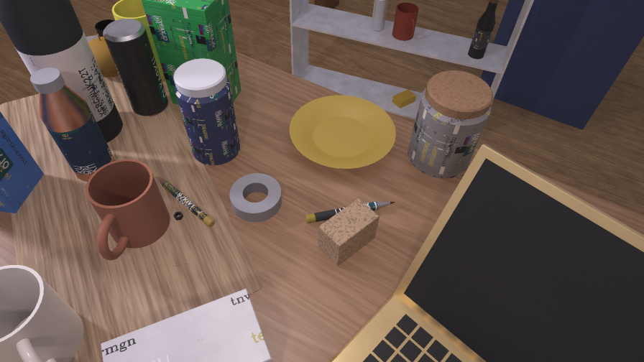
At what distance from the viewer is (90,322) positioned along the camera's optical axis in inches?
17.98

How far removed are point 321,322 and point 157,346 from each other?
0.550 feet

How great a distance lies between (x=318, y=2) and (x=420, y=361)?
7.527ft

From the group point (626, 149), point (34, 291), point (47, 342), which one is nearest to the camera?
point (47, 342)

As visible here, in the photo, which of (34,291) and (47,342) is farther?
(34,291)

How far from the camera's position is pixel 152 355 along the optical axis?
366 millimetres

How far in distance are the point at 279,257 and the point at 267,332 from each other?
8.9cm

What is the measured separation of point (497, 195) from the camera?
1.260 ft

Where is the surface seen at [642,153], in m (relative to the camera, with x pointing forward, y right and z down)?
(1.823, 1.331, -0.115)

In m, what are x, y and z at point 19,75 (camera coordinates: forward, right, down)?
(2.052, -1.417, -0.493)

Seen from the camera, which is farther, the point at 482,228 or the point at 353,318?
the point at 353,318

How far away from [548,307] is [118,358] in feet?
1.195

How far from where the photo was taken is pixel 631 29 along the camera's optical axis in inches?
61.48

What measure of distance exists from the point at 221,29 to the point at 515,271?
467 mm

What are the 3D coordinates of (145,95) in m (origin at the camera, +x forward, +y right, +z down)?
(0.629, -0.253, -0.122)

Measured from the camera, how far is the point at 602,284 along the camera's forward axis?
34.7 centimetres

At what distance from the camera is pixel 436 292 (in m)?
0.440

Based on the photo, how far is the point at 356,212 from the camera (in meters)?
0.501

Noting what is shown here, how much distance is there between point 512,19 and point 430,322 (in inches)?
65.21

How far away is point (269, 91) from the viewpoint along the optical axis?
709 millimetres

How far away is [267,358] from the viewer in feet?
1.201

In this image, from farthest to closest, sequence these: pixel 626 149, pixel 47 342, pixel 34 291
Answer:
pixel 626 149, pixel 34 291, pixel 47 342
